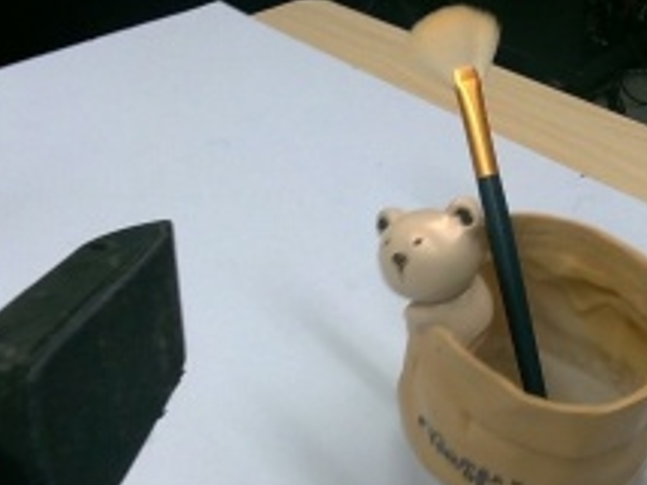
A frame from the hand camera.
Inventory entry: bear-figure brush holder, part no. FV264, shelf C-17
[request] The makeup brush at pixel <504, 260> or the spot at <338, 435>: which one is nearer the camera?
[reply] The makeup brush at pixel <504, 260>
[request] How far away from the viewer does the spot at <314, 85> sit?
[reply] 46.1 cm
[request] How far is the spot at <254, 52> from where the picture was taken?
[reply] 51.2 cm
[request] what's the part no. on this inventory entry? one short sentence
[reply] The part number is FV264.
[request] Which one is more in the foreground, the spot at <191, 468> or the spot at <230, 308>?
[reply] The spot at <191, 468>
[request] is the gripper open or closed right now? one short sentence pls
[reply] I can't tell, since no pair of jaws is clearly in view.
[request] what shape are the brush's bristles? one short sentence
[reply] The bristles spread out in a fan shape.
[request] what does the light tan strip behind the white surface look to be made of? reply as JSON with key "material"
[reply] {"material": "wood"}
